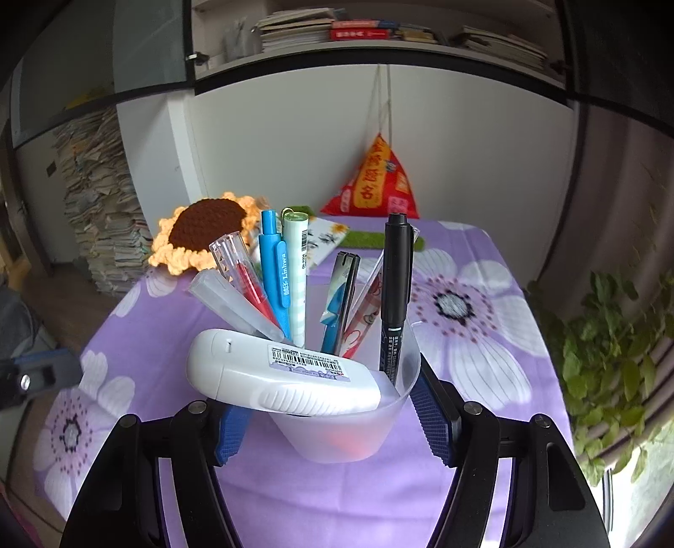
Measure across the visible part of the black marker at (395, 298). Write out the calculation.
True span ~ 1.2 cm
Edge pixels: (381, 297), (409, 299)
Apparent span = sqrt((409 - 381)**2 + (299 - 297)**2) = 28 px
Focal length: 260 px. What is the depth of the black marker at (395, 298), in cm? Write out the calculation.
Distance = focal length * true span / apparent span = 260 * 1.2 / 28 = 11.1 cm
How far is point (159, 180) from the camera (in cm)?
57.3
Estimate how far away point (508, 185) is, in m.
0.522
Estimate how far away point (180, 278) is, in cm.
34.3
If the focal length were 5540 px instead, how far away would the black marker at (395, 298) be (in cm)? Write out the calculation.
Distance = focal length * true span / apparent span = 5540 * 1.2 / 28 = 237.4 cm
